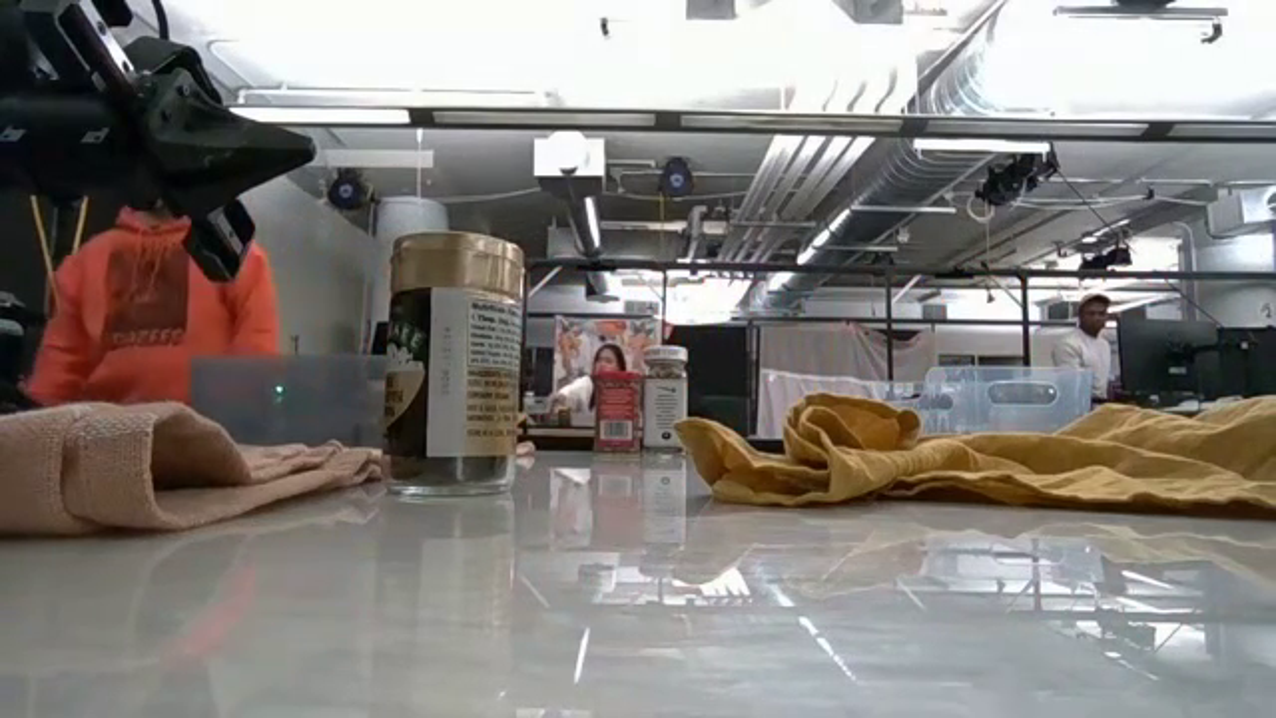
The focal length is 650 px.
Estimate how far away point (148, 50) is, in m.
0.395
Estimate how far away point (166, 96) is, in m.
0.353
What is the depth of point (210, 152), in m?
0.360
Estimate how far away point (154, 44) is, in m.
0.399
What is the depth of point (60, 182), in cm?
36.5
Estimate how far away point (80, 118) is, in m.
0.351
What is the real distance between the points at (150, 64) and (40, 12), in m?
0.100
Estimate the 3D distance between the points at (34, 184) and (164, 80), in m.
0.096
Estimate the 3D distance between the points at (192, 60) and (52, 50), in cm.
12.0
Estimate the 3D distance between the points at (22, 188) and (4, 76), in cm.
6.5
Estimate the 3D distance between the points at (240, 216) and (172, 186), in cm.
7.8
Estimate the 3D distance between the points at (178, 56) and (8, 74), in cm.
8.5
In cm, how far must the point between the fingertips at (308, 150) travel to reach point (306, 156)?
0.5
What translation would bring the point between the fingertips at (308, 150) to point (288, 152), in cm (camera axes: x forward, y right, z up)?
-0.9, -0.7, -0.4
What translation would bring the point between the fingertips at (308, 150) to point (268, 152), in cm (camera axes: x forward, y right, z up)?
-1.3, -1.6, -0.5
